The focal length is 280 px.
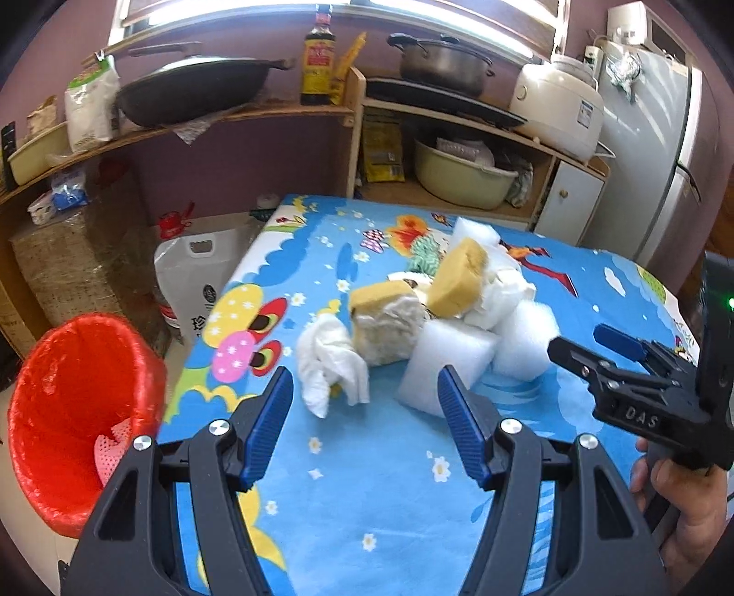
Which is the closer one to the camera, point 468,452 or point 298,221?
point 468,452

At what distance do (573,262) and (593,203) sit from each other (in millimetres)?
403

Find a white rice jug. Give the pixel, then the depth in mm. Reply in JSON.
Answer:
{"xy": [197, 279], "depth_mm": 592}

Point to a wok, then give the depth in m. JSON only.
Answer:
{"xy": [192, 92], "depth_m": 0.300}

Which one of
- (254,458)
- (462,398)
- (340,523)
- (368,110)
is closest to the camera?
(254,458)

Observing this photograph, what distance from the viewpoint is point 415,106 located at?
0.421 m

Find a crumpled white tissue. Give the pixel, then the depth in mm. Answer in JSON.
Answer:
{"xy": [330, 361], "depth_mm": 195}

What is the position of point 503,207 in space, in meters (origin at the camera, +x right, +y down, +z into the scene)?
(0.366, -0.249, 0.657)

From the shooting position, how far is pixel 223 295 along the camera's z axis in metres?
0.285

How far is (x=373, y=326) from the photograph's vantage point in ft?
0.697

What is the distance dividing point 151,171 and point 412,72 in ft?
2.443

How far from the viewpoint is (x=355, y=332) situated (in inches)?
8.56

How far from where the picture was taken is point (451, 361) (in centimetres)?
19.8

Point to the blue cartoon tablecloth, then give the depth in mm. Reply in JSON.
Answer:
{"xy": [390, 481], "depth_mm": 170}

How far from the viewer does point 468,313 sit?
0.720ft

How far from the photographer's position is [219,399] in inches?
7.71

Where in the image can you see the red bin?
(77, 412)

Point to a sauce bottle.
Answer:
[318,55]

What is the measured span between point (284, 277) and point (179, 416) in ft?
0.629

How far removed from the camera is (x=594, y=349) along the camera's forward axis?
0.947 ft

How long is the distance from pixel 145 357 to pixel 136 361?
1.1 cm

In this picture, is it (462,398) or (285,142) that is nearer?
(462,398)

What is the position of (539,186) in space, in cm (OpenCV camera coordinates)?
(44.8, -29.6, 58.8)
